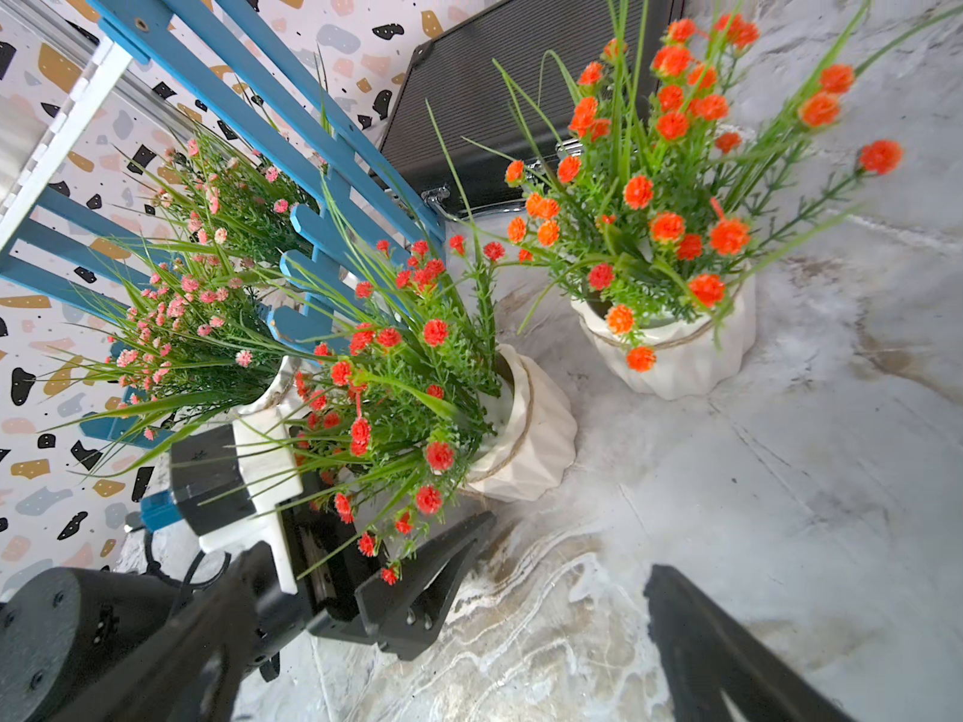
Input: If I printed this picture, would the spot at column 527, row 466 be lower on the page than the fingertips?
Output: No.
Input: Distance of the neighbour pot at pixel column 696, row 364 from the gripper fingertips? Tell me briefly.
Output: 181 millimeters in a straight line.
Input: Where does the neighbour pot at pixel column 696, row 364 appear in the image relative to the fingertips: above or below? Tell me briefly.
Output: The neighbour pot at pixel column 696, row 364 appears above the fingertips in the image.
